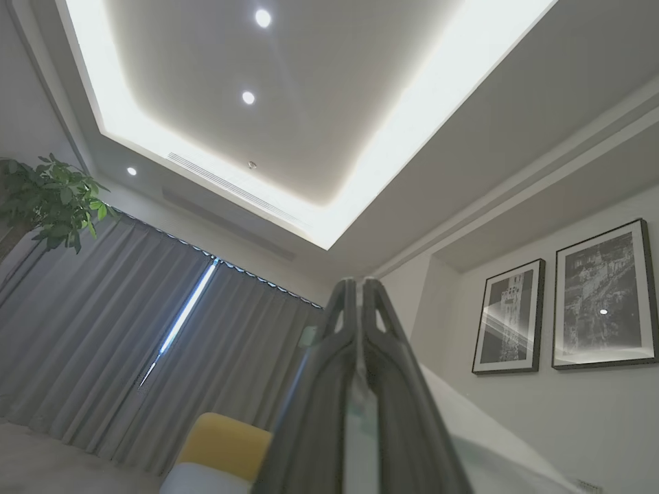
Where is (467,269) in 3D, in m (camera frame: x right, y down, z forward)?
(0.994, 0.159, 2.339)

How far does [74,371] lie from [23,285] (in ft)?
2.979

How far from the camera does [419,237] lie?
2.649 m

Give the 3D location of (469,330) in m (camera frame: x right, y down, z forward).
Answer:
(0.866, 0.518, 1.999)

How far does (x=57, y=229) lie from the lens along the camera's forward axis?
2.657m

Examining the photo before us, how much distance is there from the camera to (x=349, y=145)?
235.8 centimetres

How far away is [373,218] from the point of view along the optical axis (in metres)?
2.686

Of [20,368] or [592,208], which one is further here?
[20,368]

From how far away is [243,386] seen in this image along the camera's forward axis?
11.185 feet

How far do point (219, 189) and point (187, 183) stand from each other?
34.5 centimetres

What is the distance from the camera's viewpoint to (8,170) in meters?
2.476

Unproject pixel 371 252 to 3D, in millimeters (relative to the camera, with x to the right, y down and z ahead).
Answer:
(386, 48, 3097)

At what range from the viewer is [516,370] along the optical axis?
149.2cm

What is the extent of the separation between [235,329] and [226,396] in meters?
0.660

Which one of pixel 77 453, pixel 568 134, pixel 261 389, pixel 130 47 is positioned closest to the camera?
pixel 568 134

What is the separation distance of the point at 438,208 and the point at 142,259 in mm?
2971

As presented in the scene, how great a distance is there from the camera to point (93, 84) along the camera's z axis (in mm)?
2602

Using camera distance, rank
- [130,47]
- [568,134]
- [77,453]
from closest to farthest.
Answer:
[568,134]
[130,47]
[77,453]

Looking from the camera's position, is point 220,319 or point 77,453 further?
point 220,319

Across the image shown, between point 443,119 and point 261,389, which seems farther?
point 261,389

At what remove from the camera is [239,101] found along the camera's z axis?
2430 mm

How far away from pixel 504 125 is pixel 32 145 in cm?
331.8

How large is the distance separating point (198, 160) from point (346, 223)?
4.870 feet
